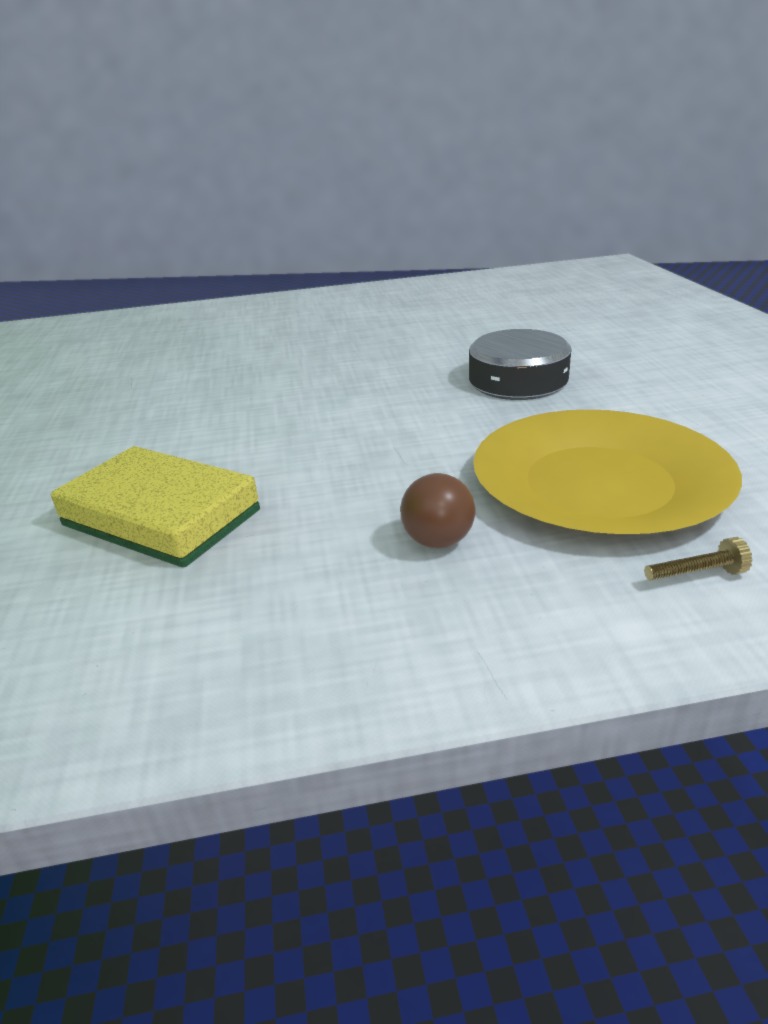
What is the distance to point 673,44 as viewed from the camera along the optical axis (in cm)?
288.1

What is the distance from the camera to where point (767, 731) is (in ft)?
3.327

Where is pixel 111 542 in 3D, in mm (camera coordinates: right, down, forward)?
(-168, 19, 420)

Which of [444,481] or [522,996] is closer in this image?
[444,481]

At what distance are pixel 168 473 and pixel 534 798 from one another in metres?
0.744

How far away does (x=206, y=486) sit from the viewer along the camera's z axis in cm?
42.3

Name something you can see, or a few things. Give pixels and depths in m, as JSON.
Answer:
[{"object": "plate", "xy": [607, 471], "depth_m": 0.449}, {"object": "can", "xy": [519, 364], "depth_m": 0.544}]

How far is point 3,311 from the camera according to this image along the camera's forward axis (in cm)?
337.3

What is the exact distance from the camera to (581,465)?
0.458 m

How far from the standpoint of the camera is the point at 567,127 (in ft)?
10.174

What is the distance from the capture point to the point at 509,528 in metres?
0.408

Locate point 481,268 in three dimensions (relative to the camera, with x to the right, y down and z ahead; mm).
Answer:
(498, -1243, 3486)

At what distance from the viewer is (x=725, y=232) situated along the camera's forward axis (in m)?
3.230

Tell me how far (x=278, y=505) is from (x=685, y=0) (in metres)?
3.406

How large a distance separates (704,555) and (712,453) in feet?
0.369

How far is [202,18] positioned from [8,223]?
154.8cm

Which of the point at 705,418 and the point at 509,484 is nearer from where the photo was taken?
the point at 509,484

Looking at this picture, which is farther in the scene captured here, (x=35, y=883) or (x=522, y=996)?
(x=35, y=883)
